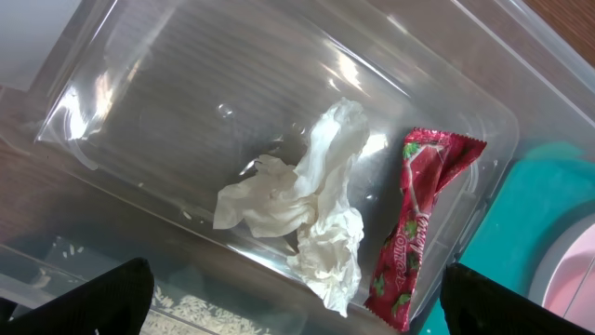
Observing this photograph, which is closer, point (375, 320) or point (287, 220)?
point (287, 220)

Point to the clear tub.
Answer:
(140, 85)

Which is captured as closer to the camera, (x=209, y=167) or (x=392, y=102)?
(x=209, y=167)

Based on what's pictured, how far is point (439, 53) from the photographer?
234mm

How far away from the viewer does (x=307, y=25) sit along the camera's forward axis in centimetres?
21.1

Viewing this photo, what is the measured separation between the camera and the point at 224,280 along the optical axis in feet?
0.723

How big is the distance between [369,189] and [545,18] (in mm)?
208

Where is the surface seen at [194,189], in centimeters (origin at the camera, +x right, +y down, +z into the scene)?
(-7.2, 1.4, 20.9)

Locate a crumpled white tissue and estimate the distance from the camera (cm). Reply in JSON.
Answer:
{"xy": [311, 214], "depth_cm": 17.6}

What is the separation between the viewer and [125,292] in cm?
8.1

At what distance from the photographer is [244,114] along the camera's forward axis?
209mm

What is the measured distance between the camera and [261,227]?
18.1cm

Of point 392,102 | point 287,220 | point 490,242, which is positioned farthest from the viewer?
point 490,242

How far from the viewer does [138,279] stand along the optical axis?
0.087m

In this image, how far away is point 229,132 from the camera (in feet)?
0.685

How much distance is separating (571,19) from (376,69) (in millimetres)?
185

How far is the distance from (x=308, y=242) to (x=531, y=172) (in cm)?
21.9

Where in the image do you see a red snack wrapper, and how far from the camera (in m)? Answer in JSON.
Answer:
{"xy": [420, 223], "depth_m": 0.197}

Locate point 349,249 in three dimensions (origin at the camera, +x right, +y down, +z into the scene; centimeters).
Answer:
(3.0, 4.8, 18.0)
